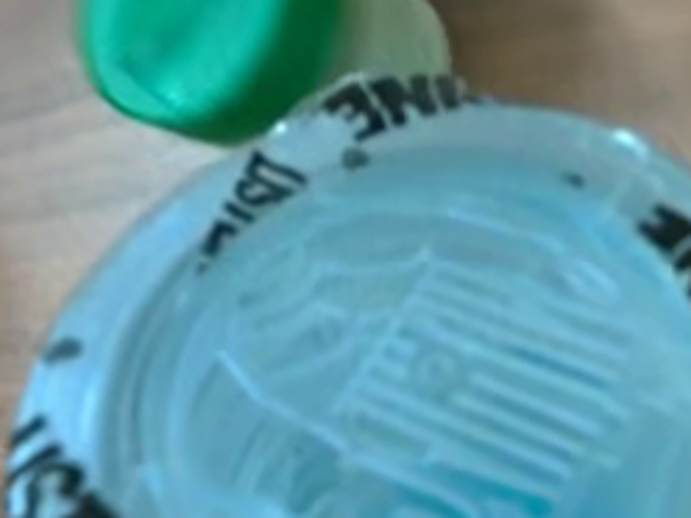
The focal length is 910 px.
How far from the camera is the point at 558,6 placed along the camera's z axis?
255 millimetres

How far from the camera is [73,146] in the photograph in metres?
0.364

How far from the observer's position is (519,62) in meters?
0.261

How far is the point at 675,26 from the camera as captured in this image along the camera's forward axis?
0.235 m

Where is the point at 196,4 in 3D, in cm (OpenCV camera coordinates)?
(-3.4, -6.0, 21.8)

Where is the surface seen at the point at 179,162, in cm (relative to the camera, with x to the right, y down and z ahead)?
(-5.7, -3.4, 33.3)

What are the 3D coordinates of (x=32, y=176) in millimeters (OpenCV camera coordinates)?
(-121, -33, 376)

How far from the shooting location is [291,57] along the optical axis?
0.695 ft

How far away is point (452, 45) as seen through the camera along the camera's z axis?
0.898ft

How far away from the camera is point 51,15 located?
378 mm

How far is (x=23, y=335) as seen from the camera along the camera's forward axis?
370 mm

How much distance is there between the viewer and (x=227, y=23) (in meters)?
0.212
